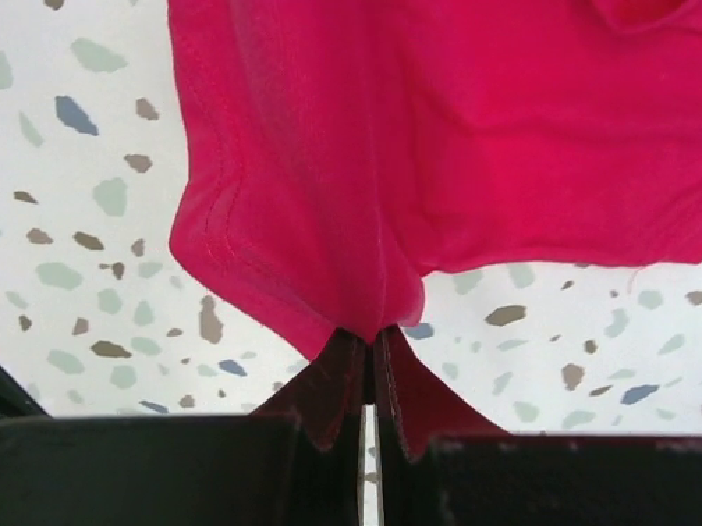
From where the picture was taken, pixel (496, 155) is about 23 cm away.
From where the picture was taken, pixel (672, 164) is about 23 cm away.
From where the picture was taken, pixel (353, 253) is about 15 cm away.
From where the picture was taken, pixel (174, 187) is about 25 cm away.
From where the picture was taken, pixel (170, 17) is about 18 cm away.
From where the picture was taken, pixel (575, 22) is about 20 cm away.
